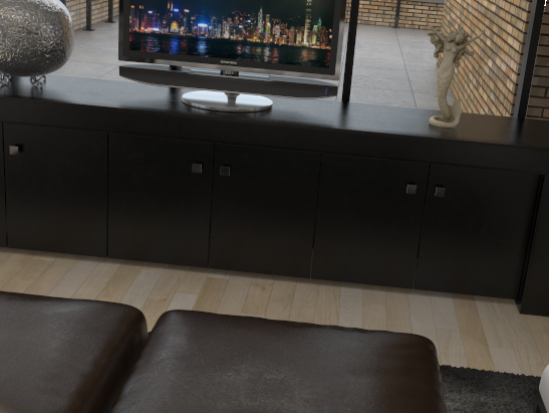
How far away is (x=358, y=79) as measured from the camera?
14.4ft

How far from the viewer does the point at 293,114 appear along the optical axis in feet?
12.7

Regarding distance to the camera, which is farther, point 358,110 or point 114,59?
point 114,59

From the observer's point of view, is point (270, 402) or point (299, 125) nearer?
point (270, 402)

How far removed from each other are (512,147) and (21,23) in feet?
6.91

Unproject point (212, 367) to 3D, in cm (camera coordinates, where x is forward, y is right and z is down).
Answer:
(217, -15, 40)

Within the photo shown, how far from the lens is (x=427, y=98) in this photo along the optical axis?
14.4 feet

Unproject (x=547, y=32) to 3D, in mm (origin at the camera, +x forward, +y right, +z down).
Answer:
(4234, 1298, -823)

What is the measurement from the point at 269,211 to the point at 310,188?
21cm

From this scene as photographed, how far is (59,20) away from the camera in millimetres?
3902

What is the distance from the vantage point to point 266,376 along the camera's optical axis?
7.02ft

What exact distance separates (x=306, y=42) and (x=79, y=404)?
2.25m

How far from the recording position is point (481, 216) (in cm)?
380

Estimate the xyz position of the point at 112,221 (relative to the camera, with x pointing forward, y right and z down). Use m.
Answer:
(3.98, -0.72, 0.07)

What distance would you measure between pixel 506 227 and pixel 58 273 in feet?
6.43

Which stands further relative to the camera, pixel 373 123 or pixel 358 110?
pixel 358 110

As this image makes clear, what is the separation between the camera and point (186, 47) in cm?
394

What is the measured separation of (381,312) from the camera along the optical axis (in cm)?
374

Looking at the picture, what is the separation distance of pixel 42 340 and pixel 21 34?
1938mm

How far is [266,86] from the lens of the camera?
3955 millimetres

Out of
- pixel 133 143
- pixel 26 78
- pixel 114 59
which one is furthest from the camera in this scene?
pixel 114 59

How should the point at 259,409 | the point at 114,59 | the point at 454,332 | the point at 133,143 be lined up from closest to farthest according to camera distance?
1. the point at 259,409
2. the point at 454,332
3. the point at 133,143
4. the point at 114,59

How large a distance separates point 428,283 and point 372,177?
549 millimetres
